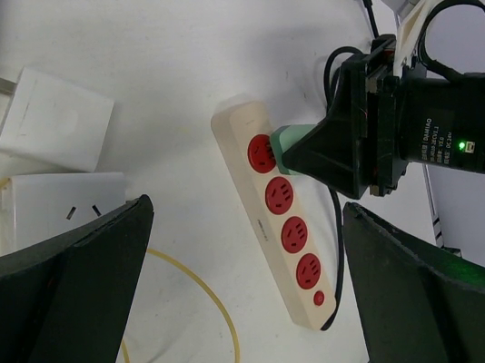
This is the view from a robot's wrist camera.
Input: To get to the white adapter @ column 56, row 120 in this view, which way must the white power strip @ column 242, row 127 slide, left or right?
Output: left
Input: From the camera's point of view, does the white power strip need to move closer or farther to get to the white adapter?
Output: closer
